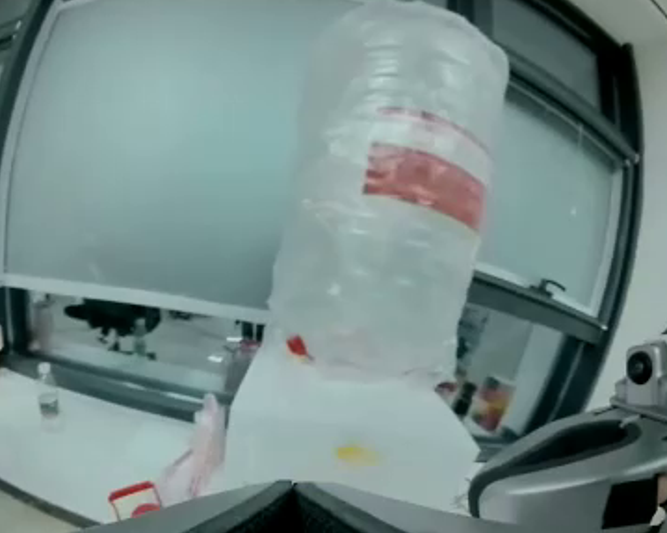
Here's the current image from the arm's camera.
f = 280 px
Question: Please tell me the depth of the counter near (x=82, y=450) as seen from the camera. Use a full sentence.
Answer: The range from the camera to the counter near (x=82, y=450) is 48.3 centimeters.

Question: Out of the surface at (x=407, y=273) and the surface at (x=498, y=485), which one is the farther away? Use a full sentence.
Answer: From the camera's viewpoint, the farther of the surface at (x=407, y=273) and the surface at (x=498, y=485) is the surface at (x=407, y=273).

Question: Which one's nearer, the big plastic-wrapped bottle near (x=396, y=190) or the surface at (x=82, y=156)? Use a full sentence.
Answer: Out of the big plastic-wrapped bottle near (x=396, y=190) and the surface at (x=82, y=156), closest to the camera is the big plastic-wrapped bottle near (x=396, y=190).

